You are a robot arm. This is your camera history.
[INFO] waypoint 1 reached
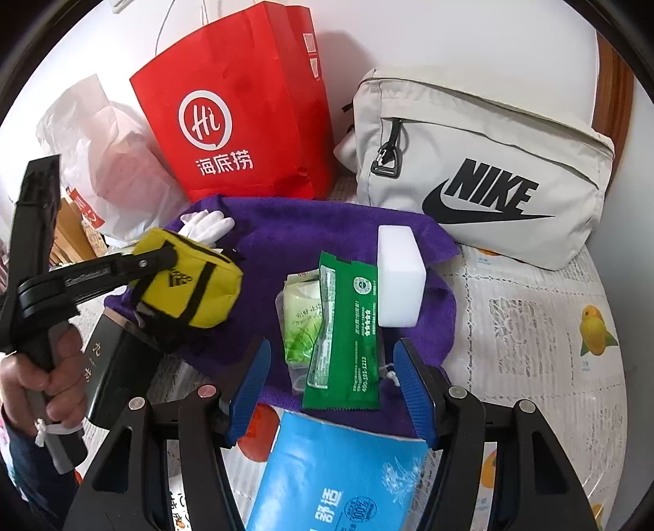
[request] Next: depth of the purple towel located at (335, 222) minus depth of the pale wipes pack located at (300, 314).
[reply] 8.6cm.
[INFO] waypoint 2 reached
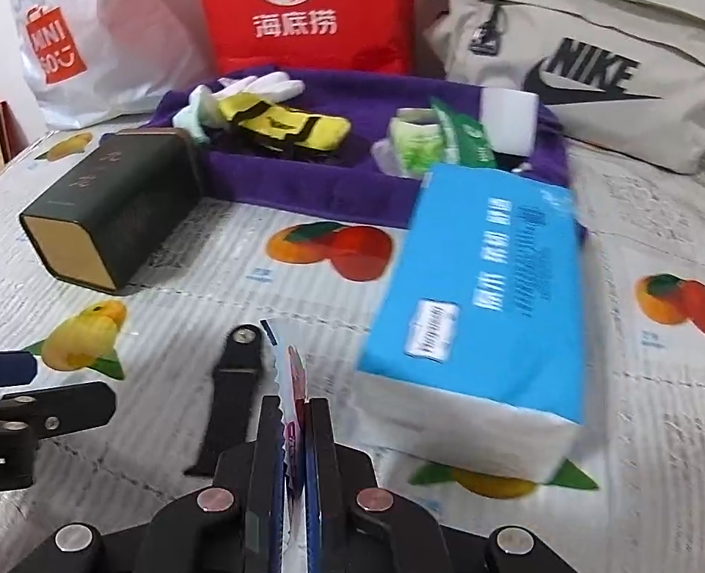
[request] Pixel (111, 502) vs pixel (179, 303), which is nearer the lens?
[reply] Pixel (111, 502).
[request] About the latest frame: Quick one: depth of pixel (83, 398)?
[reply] 15.3cm.
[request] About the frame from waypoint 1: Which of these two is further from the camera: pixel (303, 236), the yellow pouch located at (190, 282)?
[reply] Pixel (303, 236).
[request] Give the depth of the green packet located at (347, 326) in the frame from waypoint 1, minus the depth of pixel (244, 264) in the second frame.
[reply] -10.1cm.
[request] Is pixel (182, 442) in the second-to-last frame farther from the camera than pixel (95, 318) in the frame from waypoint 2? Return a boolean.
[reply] False
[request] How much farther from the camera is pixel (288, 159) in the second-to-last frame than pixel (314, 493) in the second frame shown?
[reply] 18.4cm.
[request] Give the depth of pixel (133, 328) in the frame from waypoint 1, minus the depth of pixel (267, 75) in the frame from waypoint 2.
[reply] -27.6cm.
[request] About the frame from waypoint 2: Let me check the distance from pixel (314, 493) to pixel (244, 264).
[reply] 22.6cm.
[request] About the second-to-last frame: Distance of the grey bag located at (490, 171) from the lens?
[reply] 18.8cm.
